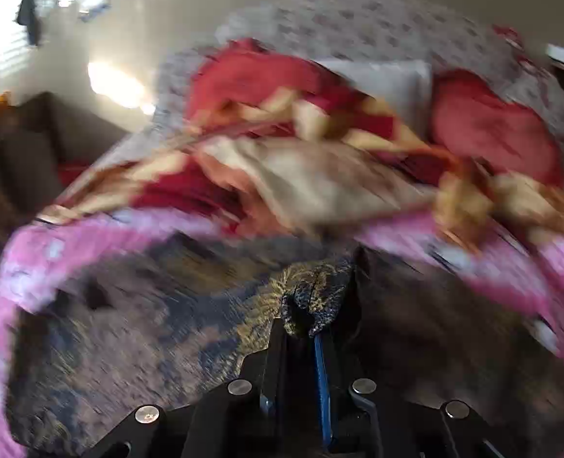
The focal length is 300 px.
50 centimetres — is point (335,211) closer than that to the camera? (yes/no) yes
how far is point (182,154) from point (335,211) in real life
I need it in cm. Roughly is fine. 26 centimetres
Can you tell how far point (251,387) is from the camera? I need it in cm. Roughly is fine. 7 centimetres
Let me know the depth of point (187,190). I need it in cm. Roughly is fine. 34 centimetres
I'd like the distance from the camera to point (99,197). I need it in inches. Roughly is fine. 14 inches
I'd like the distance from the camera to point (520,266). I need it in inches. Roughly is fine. 9 inches
